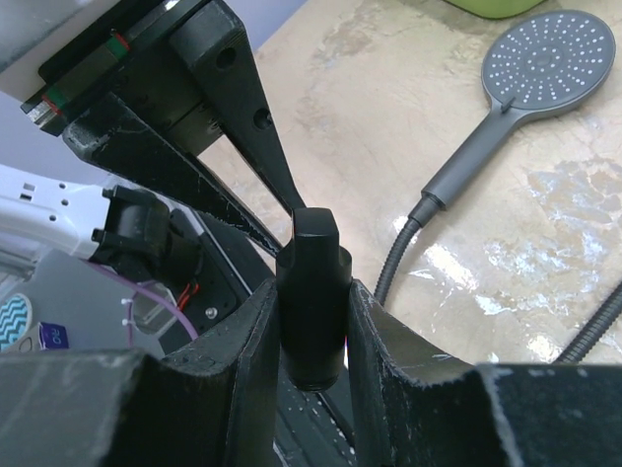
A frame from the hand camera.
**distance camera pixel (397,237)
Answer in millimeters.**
Estimated at 385 mm.

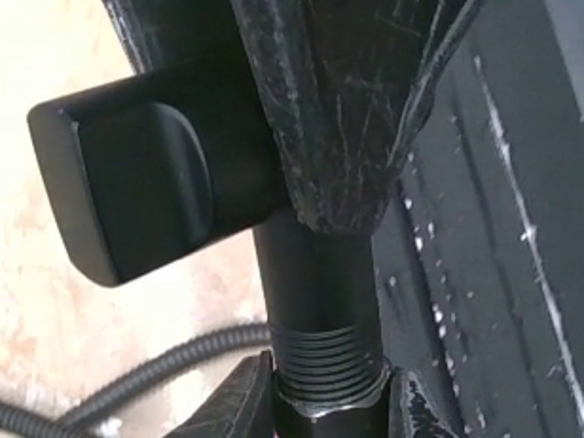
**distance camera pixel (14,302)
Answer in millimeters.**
Estimated at 410 mm.

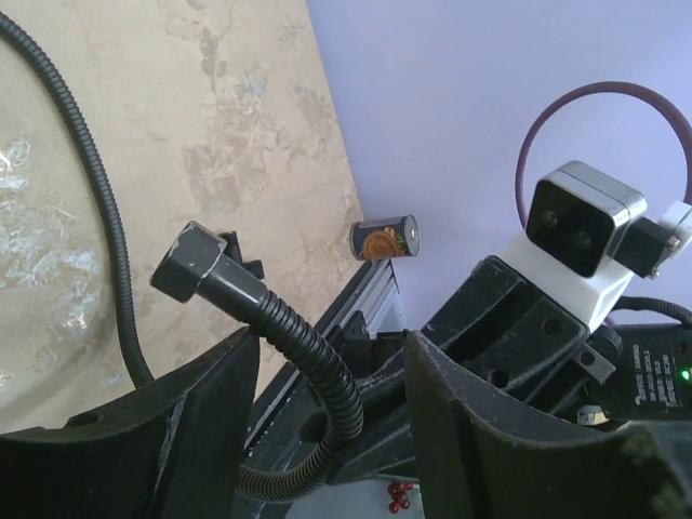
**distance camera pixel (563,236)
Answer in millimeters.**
Estimated at 205 mm.

